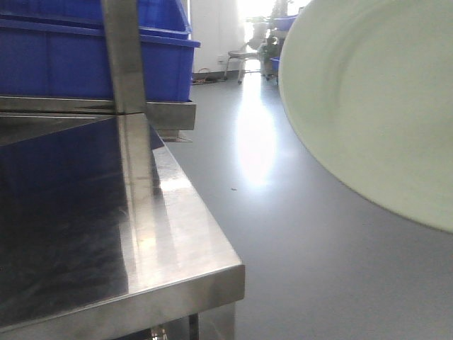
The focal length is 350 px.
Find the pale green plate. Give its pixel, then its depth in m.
(357, 77), 0.241 m
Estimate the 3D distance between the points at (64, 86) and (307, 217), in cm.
135.2
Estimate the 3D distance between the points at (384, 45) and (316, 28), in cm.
5.0
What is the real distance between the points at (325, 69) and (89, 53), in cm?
66.5
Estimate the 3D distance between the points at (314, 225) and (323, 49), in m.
1.544
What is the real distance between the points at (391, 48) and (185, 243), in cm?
23.4
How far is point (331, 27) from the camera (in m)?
0.265
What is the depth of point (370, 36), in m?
0.256
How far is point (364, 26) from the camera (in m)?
0.263
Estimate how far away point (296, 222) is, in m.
1.773
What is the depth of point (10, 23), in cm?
69.6
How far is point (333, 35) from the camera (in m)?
0.264
